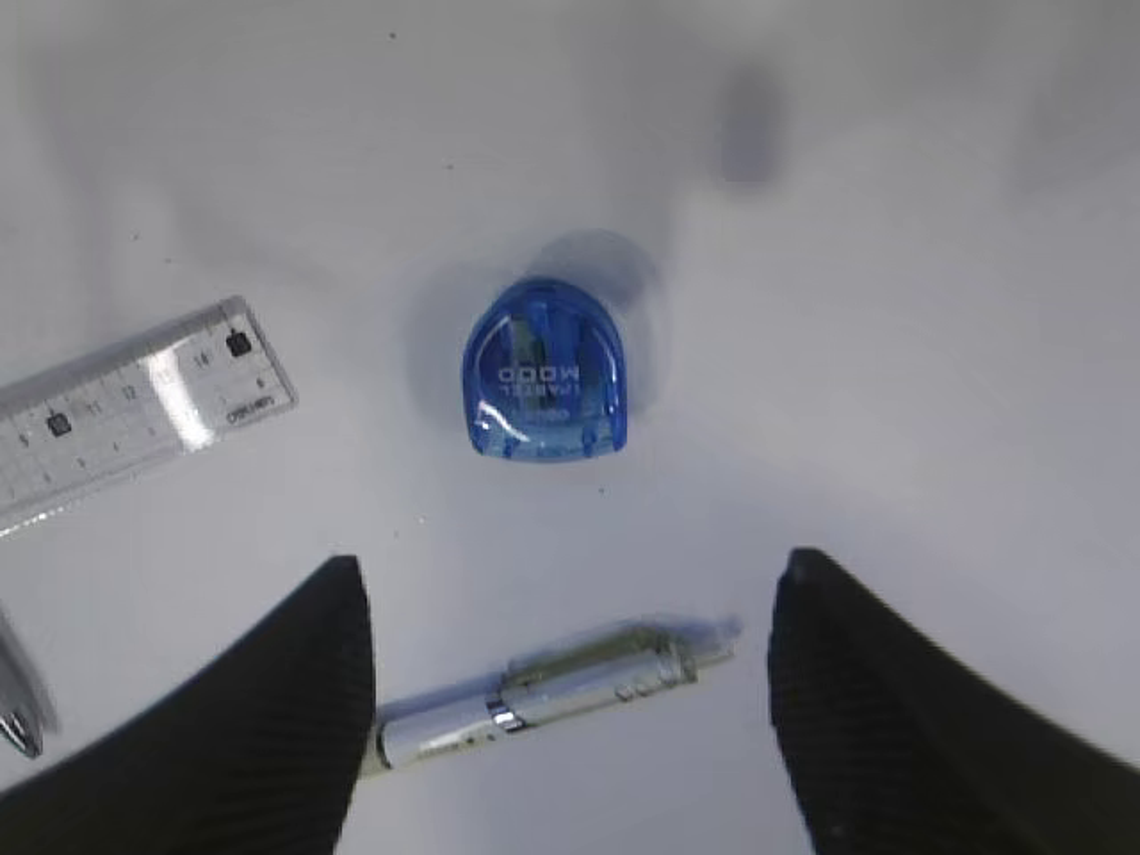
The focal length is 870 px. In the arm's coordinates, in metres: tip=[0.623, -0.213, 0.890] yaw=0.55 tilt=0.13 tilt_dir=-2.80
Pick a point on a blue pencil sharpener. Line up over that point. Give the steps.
Blue pencil sharpener: pixel (544, 364)
Spot straight below the gripper: (601, 374)
Gap right in the image ~ -0.013 m
Gap up in the image ~ 0.003 m
Image right, in the arm's axes = (cos(yaw), sin(yaw)) = (cos(0.55), sin(0.55)) = (0.853, 0.523)
Image up, in the arm's axes = (-sin(yaw), cos(yaw)) = (-0.523, 0.853)
Move = gap right * image right + gap up * image up = -0.013 * (0.853, 0.523) + 0.003 * (-0.523, 0.853) = (-0.013, -0.004) m
New position = tip + move = (0.623, -0.213) + (-0.013, -0.004) = (0.610, -0.217) m
Length of the move = sqrt((-0.013)**2 + (-0.004)**2) = 0.014 m
Lined up to begin with (within 0.02 m)? 0.014 < 0.02, so yes
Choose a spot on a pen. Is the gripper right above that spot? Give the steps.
Pen: pixel (643, 659)
Spot straight below the gripper: (601, 374)
Gap right in the image ~ 0.011 m
Gap up in the image ~ -0.076 m
Image right, in the arm's axes = (cos(yaw), sin(yaw)) = (cos(0.55), sin(0.55)) = (0.853, 0.523)
Image up, in the arm's axes = (-sin(yaw), cos(yaw)) = (-0.523, 0.853)
Move = gap right * image right + gap up * image up = 0.011 * (0.853, 0.523) + (-0.076) * (-0.523, 0.853) = (0.049, -0.059) m
New position = tip + move = (0.623, -0.213) + (0.049, -0.059) = (0.672, -0.272) m
Length of the move = sqrt(0.049**2 + (-0.059)**2) = 0.077 m
Lined up (within 0.02 m)? 0.077 >= 0.02, so no
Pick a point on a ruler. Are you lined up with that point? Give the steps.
Ruler: pixel (152, 399)
Spot straight below the gripper: (601, 374)
Gap right in the image ~ -0.113 m
Gap up in the image ~ -0.015 m
Image right, in the arm's axes = (cos(yaw), sin(yaw)) = (cos(0.55), sin(0.55)) = (0.853, 0.523)
Image up, in the arm's axes = (-sin(yaw), cos(yaw)) = (-0.523, 0.853)
Move = gap right * image right + gap up * image up = -0.113 * (0.853, 0.523) + (-0.015) * (-0.523, 0.853) = (-0.089, -0.072) m
New position = tip + move = (0.623, -0.213) + (-0.089, -0.072) = (0.534, -0.285) m
Length of the move = sqrt((-0.089)**2 + (-0.072)**2) = 0.114 m
Lined up (within 0.02 m)? 0.114 >= 0.02, so no
